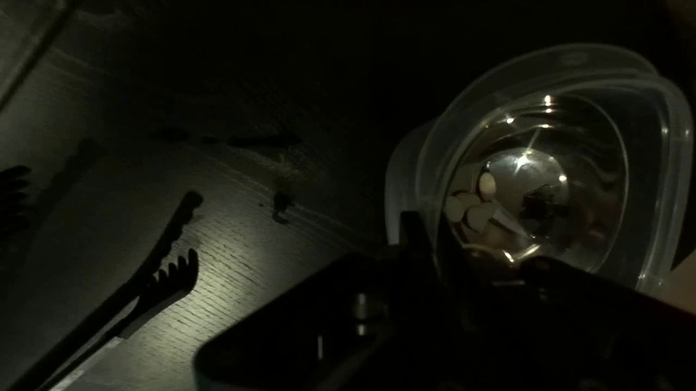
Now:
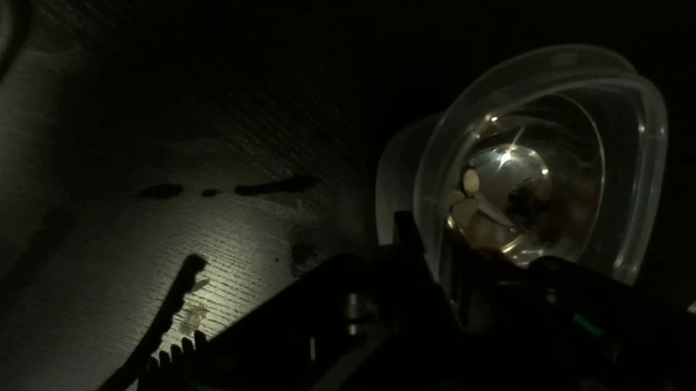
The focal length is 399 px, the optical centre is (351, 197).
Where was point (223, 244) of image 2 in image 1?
[217, 186]
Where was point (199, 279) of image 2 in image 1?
[196, 213]
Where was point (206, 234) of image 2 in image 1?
[204, 176]
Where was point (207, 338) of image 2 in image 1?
[199, 267]
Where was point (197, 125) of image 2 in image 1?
[203, 83]
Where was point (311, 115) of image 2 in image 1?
[295, 84]
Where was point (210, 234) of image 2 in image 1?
[206, 175]
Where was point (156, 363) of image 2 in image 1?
[155, 280]
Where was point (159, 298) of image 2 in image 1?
[161, 226]
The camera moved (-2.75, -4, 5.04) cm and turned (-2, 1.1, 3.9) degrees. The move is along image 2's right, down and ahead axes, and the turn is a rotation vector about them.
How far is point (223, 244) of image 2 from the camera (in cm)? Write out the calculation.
In image 1: (217, 186)
Lens distortion: small
With the camera's turn undone = (217, 186) rotated by (2, -1.1, -3.9) degrees = (207, 181)
Disparity in y = 181 − 244 = -63 px
Pixels from centre = 181 − 197 = -16 px
Depth = (focal length × move down − pixels from centre × move ahead) ÷ disparity = (399 × (-4) − (-16) × 5.04) ÷ (-63) = (-1596 − (-80.64)) ÷ (-63) = -1515.36 ÷ (-63) = 24.1 cm
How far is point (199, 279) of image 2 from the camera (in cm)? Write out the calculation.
In image 1: (196, 213)
Lens distortion: small
With the camera's turn undone = (196, 213) rotated by (2, -1.1, -3.9) degrees = (188, 210)
Disparity in y = 210 − 279 = -69 px
Pixels from centre = 210 − 197 = 13 px
Depth = (focal length × move down − pixels from centre × move ahead) ÷ disparity = (399 × (-4) − 13 × 5.04) ÷ (-69) = (-1596 − 65.52) ÷ (-69) = -1661.52 ÷ (-69) = 24.1 cm
